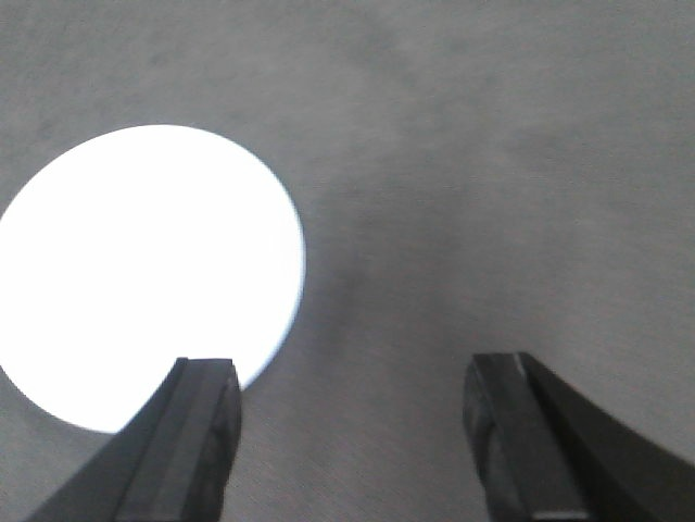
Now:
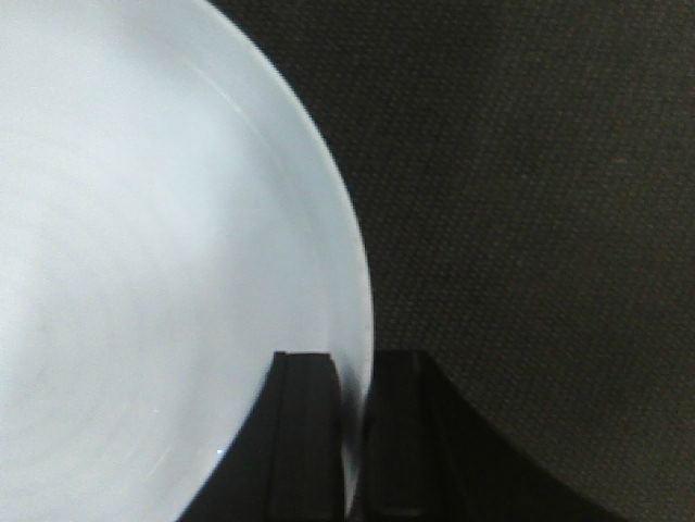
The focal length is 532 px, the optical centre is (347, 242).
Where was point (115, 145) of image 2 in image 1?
[188, 207]
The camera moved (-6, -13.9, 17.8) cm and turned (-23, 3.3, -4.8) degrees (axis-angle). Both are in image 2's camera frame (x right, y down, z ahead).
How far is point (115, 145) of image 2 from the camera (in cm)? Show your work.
Same point in image 1: (188, 207)
Lens distortion: small
Without the rotation = (188, 207) rotated by (23, -3.3, 4.8) degrees = (145, -47)
Disparity in y = -47 - 145 = -192 px
Pixels from centre = -47 - 242 = -289 px
Depth = (focal length * move down - pixels from centre * move ahead) / disparity = (532 * (-13.9) - (-289) * 17.8) / (-192) = (-7394.8 - (-5144.2)) / (-192) = -2250.6 / (-192) = 11.7 cm
